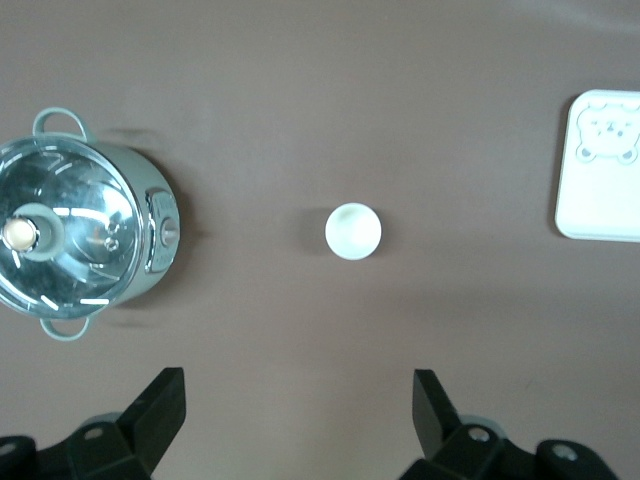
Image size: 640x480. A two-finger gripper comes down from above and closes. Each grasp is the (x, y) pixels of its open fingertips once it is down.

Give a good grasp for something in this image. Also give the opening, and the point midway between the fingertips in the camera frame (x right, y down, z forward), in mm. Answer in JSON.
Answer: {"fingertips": [[324, 242], [380, 216]], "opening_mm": 90, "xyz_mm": [42, -22, 571]}

